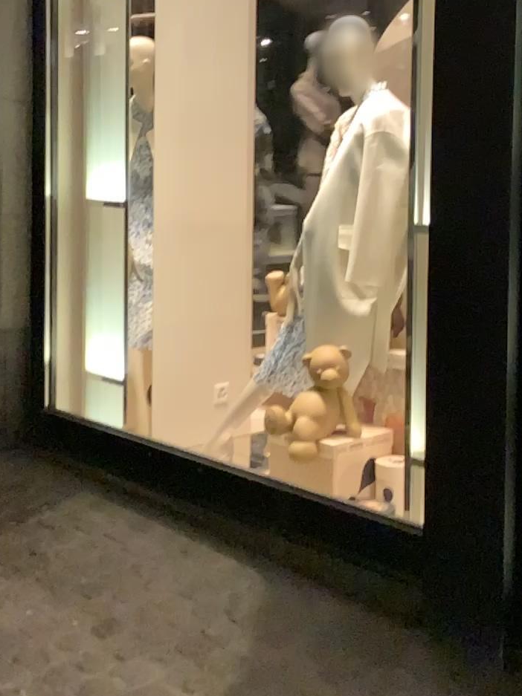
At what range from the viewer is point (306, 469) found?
13.3ft

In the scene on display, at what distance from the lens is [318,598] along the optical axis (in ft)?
11.2

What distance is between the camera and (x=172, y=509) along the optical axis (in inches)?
157

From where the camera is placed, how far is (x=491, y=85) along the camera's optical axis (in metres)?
2.85

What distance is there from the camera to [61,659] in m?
2.98

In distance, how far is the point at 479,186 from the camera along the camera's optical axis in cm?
289

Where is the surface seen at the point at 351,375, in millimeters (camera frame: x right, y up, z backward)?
(315, -93, -4194)

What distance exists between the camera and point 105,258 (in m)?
4.80

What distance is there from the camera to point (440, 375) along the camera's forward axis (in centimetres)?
298

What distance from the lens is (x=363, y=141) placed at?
160 inches
